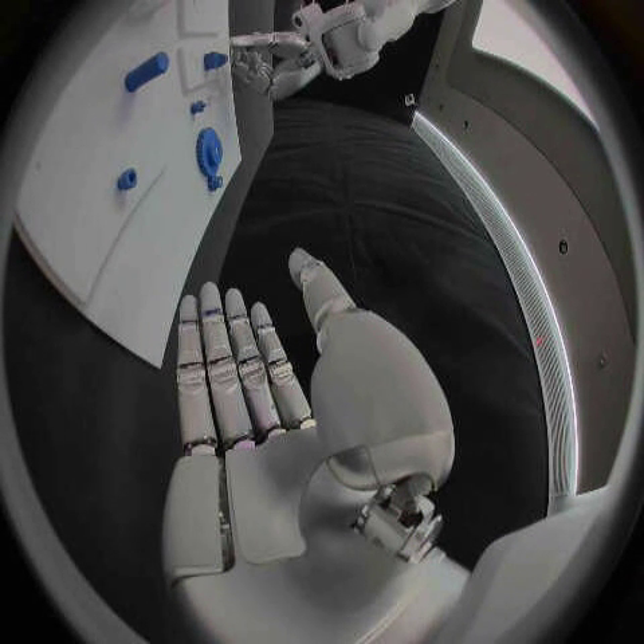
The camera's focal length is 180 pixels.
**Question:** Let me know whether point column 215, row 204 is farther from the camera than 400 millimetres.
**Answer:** no

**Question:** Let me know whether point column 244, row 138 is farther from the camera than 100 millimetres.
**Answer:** yes

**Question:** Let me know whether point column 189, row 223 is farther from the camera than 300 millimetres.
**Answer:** no

